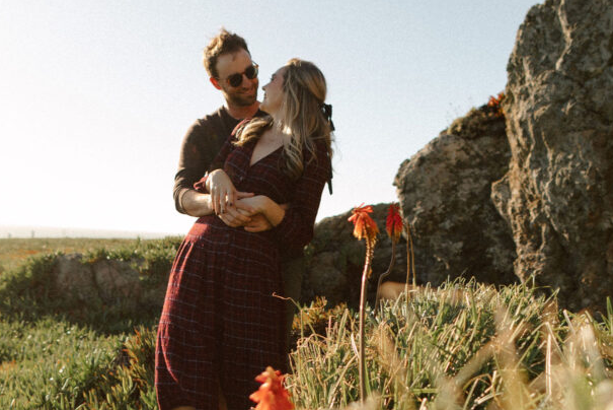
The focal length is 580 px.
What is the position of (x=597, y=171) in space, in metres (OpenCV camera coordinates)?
(1.84, -0.21, 3.67)

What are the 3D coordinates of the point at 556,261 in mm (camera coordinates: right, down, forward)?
(1796, 405, 4162)

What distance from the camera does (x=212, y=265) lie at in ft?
10.3

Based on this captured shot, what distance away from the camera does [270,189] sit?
10.3ft

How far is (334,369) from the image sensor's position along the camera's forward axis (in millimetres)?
2063

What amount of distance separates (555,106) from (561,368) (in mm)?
3133

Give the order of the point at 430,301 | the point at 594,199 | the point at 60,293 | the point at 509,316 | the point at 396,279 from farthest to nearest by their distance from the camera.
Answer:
the point at 60,293 > the point at 396,279 > the point at 594,199 > the point at 430,301 > the point at 509,316

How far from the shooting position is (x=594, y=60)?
12.4 feet

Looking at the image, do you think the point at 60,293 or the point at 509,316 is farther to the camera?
the point at 60,293

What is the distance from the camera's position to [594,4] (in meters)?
3.80

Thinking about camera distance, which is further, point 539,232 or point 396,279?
point 396,279

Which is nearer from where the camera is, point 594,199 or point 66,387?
point 594,199

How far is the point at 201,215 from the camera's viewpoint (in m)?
3.33

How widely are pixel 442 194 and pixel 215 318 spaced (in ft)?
9.55

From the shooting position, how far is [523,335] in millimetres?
2050

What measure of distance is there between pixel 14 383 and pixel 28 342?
2179 mm

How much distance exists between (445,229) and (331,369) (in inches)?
135

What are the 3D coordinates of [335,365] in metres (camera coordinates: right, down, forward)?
(0.11, 0.58, 2.08)

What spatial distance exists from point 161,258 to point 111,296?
915 mm

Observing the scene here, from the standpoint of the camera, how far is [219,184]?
3070 mm

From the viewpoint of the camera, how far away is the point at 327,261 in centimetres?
677

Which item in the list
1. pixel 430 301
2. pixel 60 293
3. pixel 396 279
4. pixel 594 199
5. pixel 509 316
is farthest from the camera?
pixel 60 293

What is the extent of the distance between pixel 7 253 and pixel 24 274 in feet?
67.4
